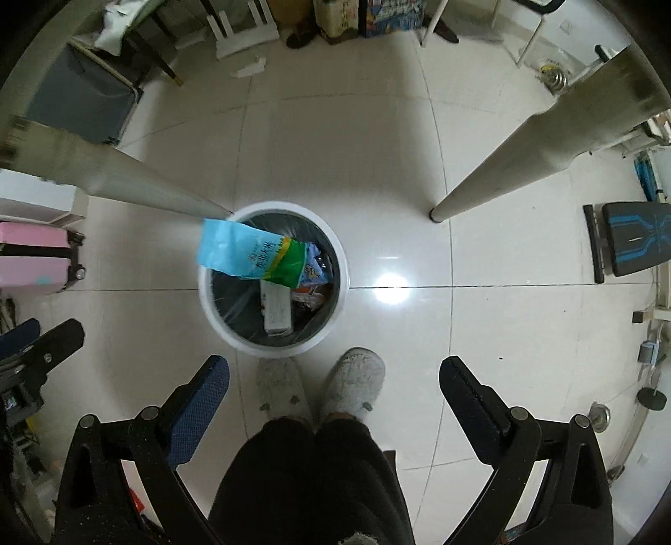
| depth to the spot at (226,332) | 40 cm |
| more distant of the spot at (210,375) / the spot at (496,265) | The spot at (496,265) |
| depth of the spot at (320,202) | 65 cm |
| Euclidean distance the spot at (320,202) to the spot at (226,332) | 41 cm |
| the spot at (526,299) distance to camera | 63 cm |
